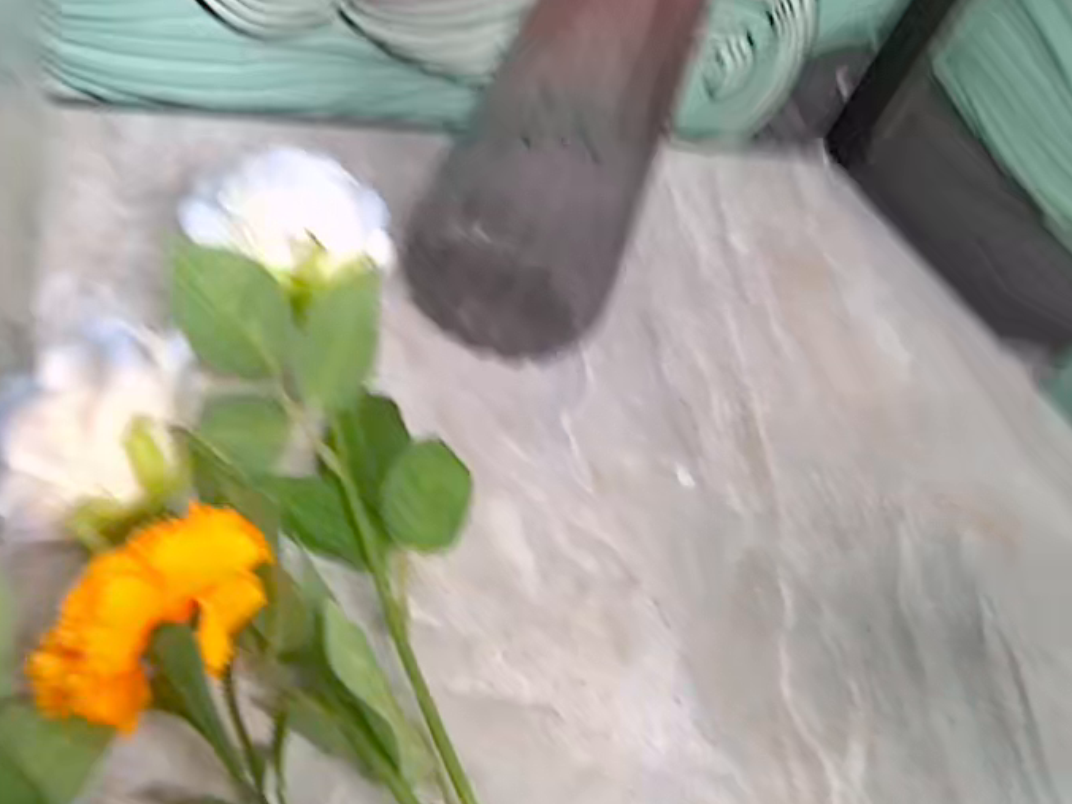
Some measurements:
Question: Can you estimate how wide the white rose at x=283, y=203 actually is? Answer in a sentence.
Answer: The white rose at x=283, y=203 measures 2.1 inches across.

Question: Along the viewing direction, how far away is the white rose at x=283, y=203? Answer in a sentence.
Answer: Looking through the camera, the white rose at x=283, y=203 is about 16.9 inches away.

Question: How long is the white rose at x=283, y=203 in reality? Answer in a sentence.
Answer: The real-world length of the white rose at x=283, y=203 comes to approximately 3.4 inches.

